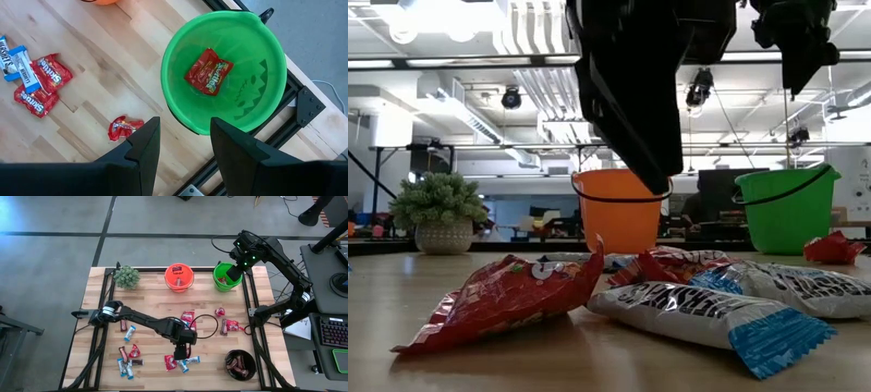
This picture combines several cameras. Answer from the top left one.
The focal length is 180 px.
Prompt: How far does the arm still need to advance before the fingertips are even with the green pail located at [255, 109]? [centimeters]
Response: It's 14.1 cm.

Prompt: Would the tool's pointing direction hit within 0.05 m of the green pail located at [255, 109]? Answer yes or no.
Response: no

